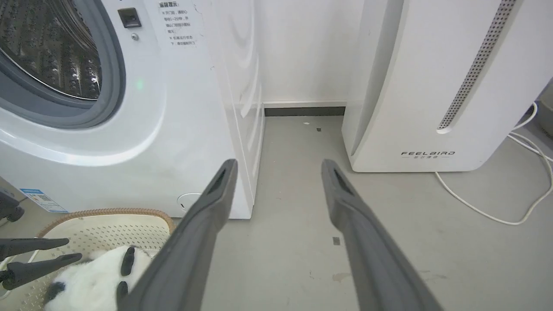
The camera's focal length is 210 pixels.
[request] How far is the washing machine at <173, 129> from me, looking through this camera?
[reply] about 14.0 inches
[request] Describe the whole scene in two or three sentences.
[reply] A front-loading washing machine stands on the left and a tall white appliance stands on the right, with a gap between them on a grey floor. A basket holding something white and black sits at the lower left. Two dark gripper fingers reach in from the bottom of the view.
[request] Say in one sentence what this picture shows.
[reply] It shows a robot gripper's view of a floor with a washing machine, a basket and another white household appliance.
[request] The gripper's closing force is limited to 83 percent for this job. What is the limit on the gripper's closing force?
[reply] 83 percent
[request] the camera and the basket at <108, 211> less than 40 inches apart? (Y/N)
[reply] Y
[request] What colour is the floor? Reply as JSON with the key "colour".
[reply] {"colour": "grey"}
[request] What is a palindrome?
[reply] A palindrome is a word or phrase that reads the same forwards and backwards, such as "level".
